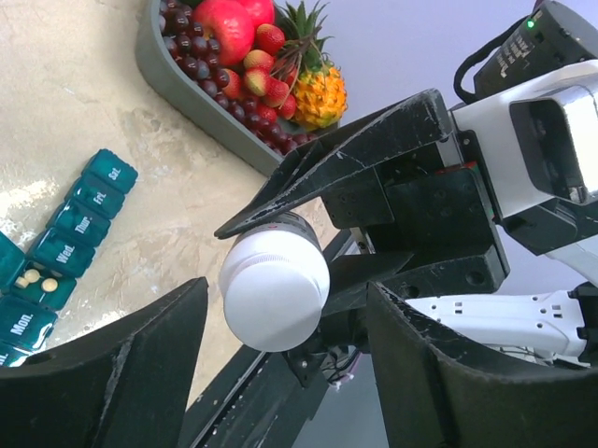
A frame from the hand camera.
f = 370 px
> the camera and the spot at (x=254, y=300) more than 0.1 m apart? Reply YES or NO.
YES
